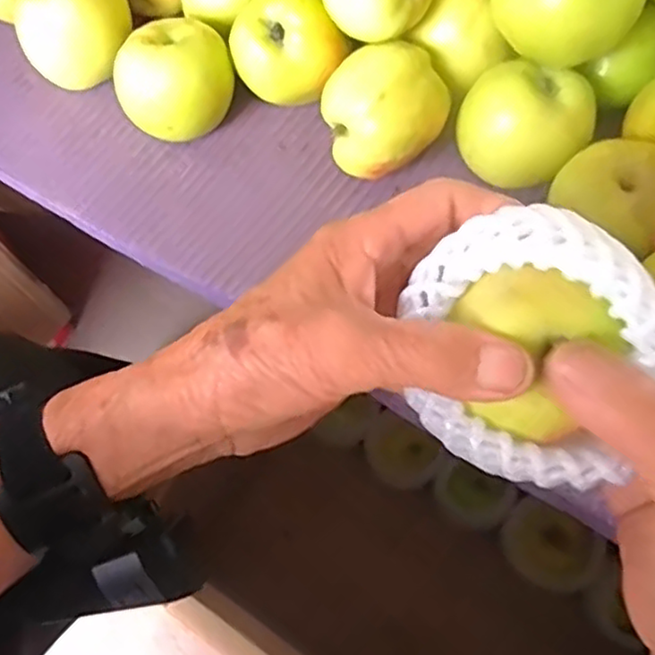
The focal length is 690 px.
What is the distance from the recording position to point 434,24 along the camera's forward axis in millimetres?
375

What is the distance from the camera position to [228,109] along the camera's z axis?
401mm

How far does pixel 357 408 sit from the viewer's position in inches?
28.01

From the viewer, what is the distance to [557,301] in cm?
21.8

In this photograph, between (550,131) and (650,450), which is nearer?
(650,450)

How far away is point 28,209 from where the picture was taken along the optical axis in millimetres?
633

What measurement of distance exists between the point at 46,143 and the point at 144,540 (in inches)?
10.32

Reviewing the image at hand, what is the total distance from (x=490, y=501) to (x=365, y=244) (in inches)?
20.52

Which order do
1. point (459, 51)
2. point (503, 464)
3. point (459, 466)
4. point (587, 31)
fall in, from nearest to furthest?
point (503, 464), point (587, 31), point (459, 51), point (459, 466)

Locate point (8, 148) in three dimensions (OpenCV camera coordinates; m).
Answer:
(-0.195, -0.109, 0.402)

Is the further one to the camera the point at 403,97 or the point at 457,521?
the point at 457,521

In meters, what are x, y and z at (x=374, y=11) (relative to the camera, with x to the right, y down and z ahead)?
(0.021, -0.151, 0.339)

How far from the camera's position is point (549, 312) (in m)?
0.22

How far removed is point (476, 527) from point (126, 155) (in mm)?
507

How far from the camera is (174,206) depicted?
1.274ft

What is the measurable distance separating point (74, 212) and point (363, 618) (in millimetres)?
559

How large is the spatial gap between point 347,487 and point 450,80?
459 millimetres

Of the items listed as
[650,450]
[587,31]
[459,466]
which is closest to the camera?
[650,450]

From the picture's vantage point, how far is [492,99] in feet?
1.19

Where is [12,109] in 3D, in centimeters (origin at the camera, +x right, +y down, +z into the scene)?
(-19.8, -13.7, 41.4)

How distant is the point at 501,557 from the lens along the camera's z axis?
27.86 inches

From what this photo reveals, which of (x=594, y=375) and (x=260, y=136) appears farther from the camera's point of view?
(x=260, y=136)
